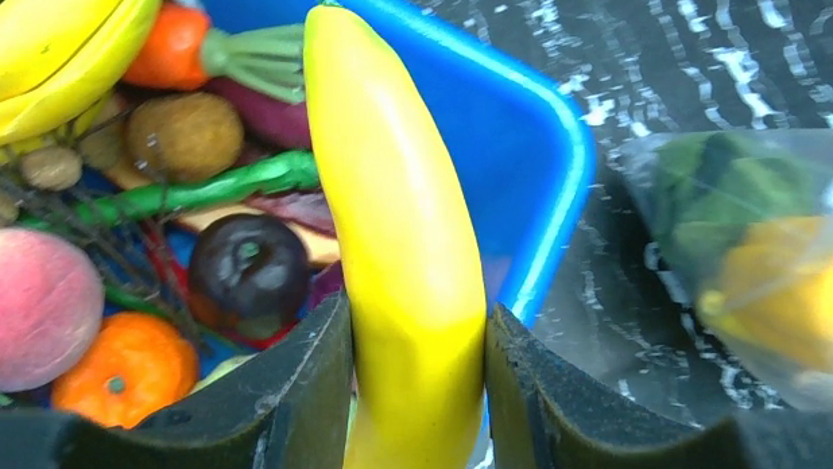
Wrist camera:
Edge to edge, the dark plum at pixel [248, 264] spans 5.8 cm.
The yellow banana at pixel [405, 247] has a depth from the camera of 12.2 cm.
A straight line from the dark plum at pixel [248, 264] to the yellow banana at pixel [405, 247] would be 17.9 cm long.
